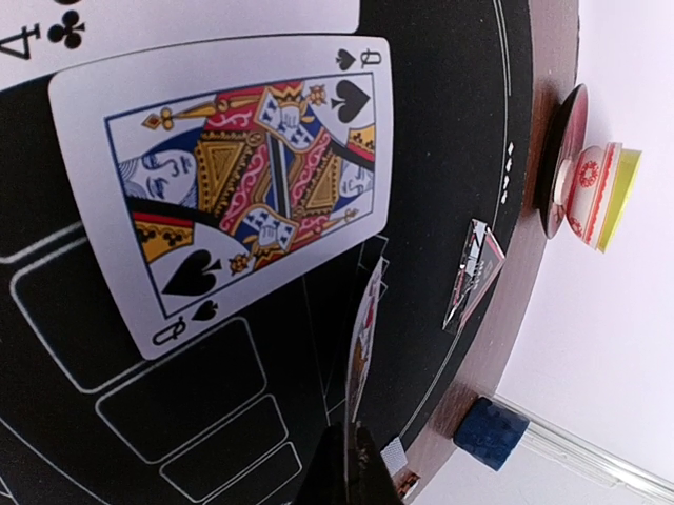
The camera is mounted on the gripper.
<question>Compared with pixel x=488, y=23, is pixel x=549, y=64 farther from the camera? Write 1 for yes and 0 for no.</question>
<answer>1</answer>
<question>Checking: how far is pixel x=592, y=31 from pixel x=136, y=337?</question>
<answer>472 millimeters</answer>
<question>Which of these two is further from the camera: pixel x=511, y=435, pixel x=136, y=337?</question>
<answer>pixel x=511, y=435</answer>
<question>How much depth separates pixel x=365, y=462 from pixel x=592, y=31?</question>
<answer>211 millimeters</answer>
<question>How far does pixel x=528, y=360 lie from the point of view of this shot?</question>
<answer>568 millimeters</answer>
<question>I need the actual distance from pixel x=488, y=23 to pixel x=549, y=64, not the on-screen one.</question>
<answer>137 millimeters</answer>
